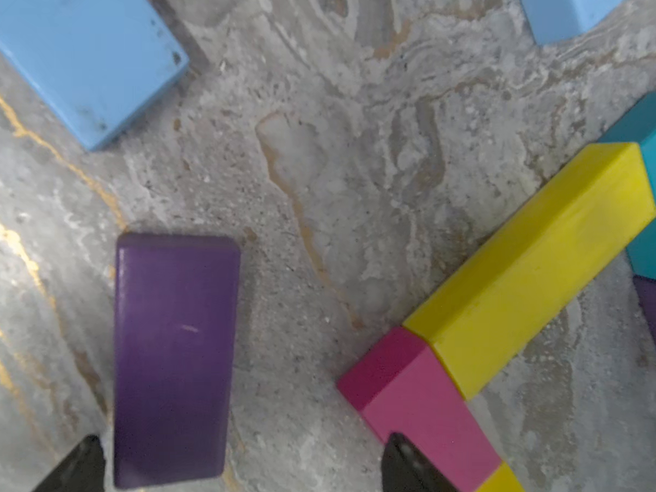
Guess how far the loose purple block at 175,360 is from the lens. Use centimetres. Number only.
8.6
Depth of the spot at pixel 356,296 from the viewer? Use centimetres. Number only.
12.2
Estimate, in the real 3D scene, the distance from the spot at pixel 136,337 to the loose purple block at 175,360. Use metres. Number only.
0.011
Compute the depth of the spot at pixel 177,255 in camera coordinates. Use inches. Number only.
3.2
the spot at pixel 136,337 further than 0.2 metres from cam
No.
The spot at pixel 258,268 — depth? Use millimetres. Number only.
105
